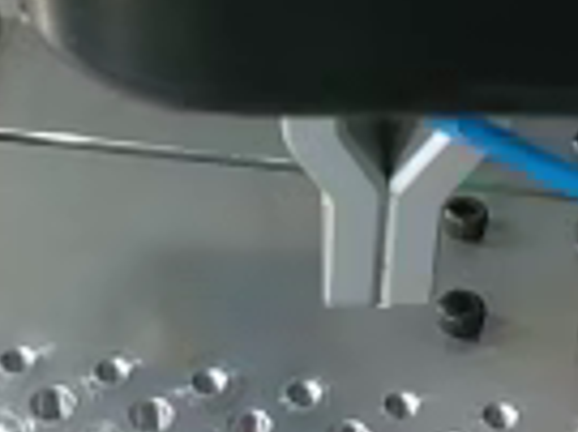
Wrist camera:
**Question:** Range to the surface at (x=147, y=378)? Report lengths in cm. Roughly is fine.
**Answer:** Close to 27 centimeters.

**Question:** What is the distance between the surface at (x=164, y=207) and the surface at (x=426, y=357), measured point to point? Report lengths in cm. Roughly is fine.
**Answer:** Around 7 centimeters.

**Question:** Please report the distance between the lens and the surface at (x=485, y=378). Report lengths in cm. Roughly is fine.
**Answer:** About 27 centimeters.

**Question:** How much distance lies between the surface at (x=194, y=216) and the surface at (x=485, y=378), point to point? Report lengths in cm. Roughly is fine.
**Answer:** 8 centimeters

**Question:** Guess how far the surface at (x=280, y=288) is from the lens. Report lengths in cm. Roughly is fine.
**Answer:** Depth: 29 centimeters.

